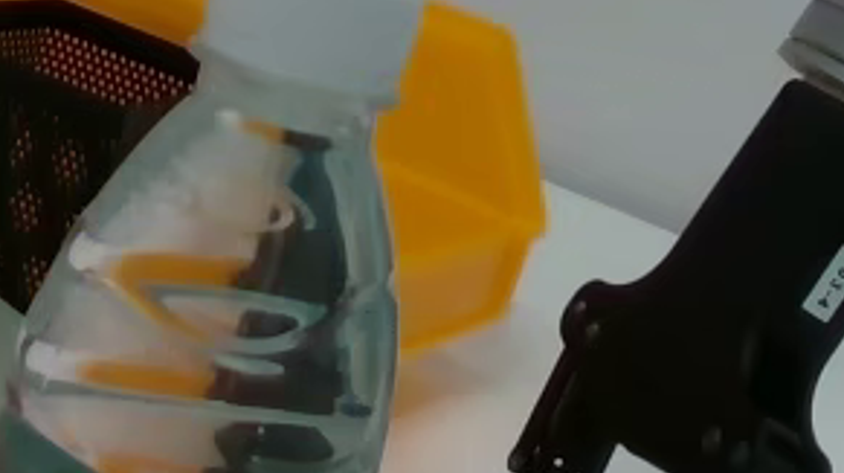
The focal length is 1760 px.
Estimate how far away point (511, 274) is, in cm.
59.5
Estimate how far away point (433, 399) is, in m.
0.586
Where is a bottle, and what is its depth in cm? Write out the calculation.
Position in the image: (187, 433)
Edges: (25, 331), (385, 422)
Size in the image = √((385 − 25)² + (422 − 331)²) = 371 px
Real size ≈ 5.5 cm
Depth = focal length × real size ÷ size in the image = 1760 × 5.5 ÷ 371 = 26.1 cm
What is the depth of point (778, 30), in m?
0.901
